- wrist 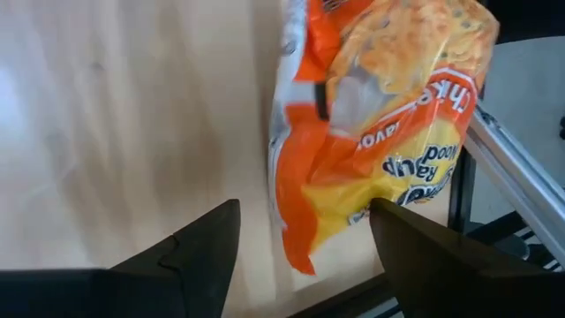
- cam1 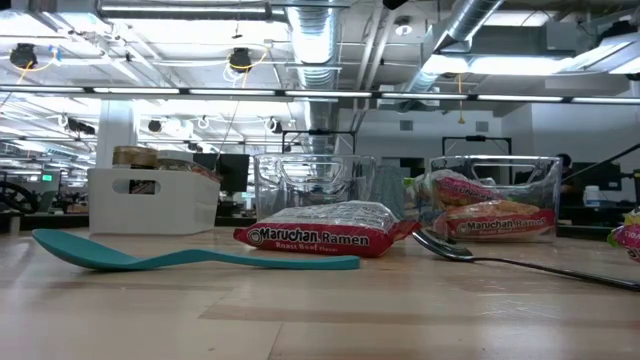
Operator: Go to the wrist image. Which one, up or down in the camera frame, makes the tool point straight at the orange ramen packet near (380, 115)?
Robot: up
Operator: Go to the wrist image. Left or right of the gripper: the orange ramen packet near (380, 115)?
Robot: right
